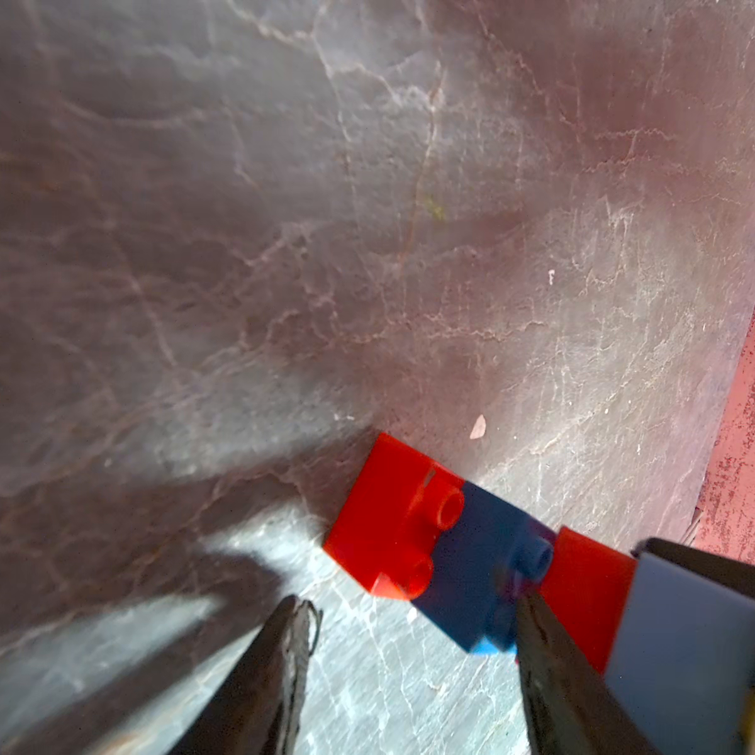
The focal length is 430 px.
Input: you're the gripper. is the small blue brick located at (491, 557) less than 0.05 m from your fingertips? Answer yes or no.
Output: yes
